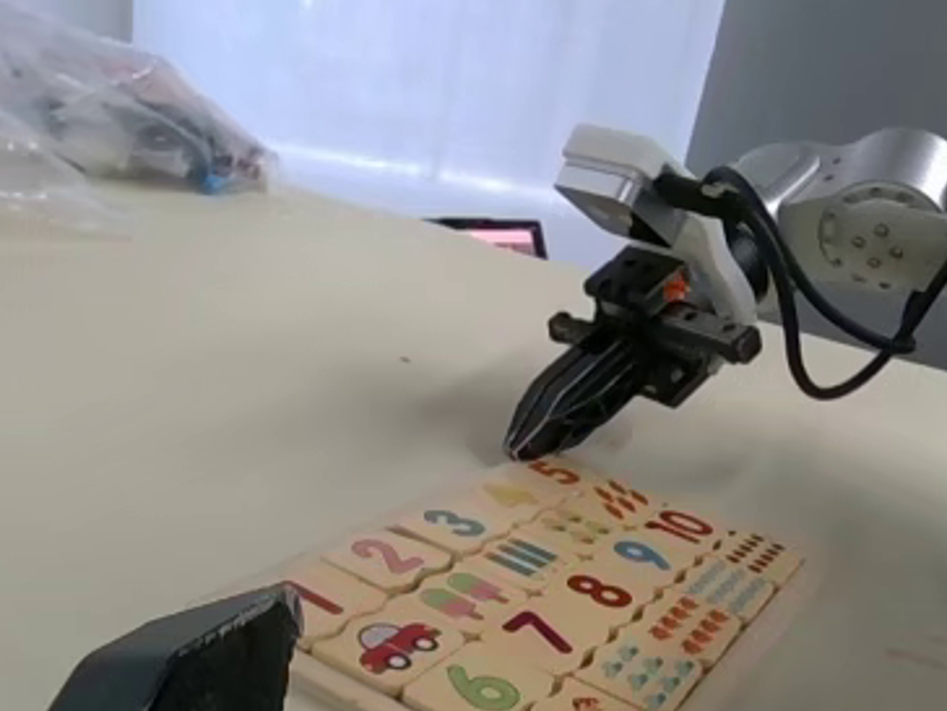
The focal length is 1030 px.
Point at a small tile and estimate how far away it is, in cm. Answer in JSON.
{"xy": [643, 678], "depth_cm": 28.2}
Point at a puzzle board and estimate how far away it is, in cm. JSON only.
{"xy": [545, 626], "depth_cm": 29.7}
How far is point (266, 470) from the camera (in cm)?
35.6
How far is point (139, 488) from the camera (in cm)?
32.2
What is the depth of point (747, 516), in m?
0.422
